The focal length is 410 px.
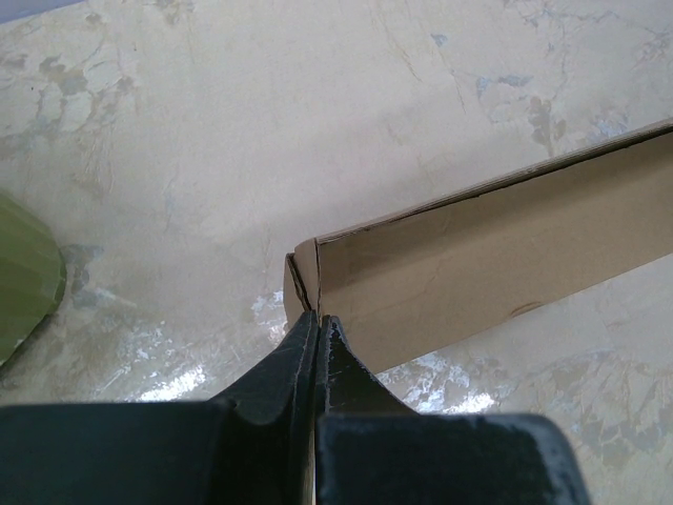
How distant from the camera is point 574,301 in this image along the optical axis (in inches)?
15.20

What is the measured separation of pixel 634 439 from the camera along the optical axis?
35.9 centimetres

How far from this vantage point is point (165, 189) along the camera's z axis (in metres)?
0.361

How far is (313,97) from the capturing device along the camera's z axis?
0.406m

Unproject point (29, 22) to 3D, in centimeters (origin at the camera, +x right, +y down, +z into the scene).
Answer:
(-29.7, -22.1, 38.6)

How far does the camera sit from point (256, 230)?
0.363 meters

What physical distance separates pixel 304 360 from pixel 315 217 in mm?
282

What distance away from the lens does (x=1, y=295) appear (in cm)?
24.0

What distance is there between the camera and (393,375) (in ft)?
1.135

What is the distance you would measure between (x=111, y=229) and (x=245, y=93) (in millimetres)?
177

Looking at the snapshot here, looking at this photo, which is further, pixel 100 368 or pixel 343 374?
pixel 100 368

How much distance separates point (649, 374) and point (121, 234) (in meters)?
0.492

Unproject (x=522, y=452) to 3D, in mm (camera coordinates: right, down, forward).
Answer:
(14, 15, 31)

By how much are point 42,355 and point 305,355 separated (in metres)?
0.312

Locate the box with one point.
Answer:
(494, 262)

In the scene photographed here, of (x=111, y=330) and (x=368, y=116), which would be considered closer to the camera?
(x=111, y=330)

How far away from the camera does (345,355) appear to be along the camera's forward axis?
4.06 inches
